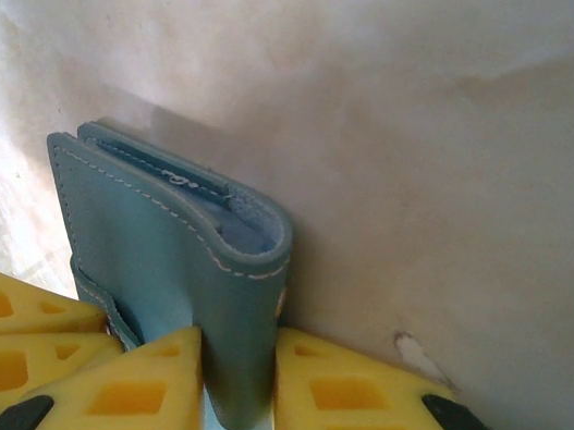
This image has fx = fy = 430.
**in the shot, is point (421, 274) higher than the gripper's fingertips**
yes

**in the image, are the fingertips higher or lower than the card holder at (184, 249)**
lower

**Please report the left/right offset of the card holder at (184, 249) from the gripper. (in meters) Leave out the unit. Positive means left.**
0.010

